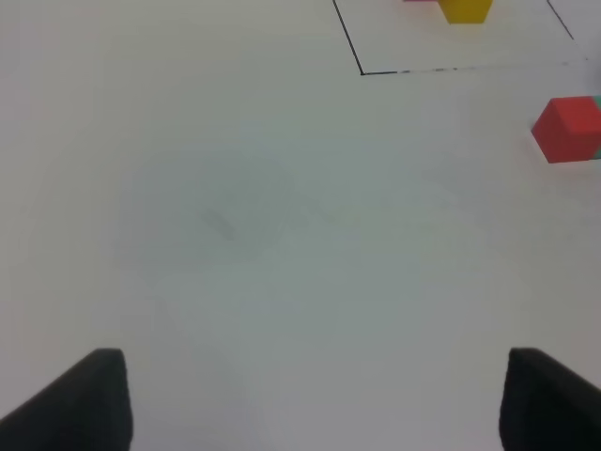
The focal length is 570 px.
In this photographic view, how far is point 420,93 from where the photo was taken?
522mm

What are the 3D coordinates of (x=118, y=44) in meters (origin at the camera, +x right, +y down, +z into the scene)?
(-0.164, -0.162, 0.523)

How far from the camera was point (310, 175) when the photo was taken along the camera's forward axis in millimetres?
456

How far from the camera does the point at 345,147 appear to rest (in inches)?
18.75

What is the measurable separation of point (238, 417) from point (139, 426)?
5.7cm

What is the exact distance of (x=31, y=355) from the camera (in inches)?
13.89

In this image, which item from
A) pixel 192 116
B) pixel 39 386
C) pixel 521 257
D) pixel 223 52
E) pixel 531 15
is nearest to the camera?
pixel 39 386

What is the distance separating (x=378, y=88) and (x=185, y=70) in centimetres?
17.5

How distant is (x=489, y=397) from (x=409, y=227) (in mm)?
133

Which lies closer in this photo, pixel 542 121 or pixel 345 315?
pixel 345 315

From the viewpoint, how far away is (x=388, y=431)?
13.61 inches

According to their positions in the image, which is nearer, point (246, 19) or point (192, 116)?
point (192, 116)

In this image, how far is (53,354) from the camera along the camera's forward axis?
35.4cm

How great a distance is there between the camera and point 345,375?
36.3 centimetres

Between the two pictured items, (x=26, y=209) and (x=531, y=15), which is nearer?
(x=26, y=209)

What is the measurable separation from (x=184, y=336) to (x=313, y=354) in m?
0.08

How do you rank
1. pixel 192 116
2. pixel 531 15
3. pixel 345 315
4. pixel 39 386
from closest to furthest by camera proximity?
pixel 39 386
pixel 345 315
pixel 192 116
pixel 531 15

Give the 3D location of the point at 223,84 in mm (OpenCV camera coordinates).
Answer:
(-67, -122, 506)

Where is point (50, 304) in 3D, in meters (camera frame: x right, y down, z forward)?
(-0.161, 0.053, 0.373)

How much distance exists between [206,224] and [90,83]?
0.18 meters

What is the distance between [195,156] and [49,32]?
7.86 inches

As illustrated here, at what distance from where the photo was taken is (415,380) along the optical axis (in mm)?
366

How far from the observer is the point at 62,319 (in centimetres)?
36.8
